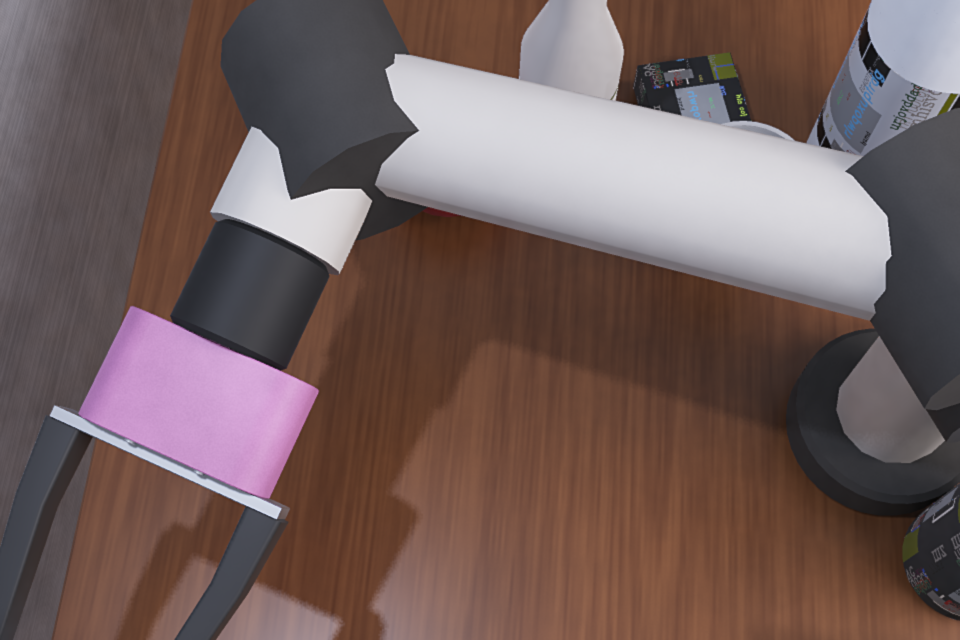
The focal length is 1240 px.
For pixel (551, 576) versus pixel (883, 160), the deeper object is pixel (551, 576).
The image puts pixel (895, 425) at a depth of 68.6 cm.
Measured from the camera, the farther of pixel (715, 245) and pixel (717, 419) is pixel (717, 419).
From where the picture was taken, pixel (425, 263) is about 82.2 cm away.
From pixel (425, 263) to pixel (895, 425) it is 31.4 cm.
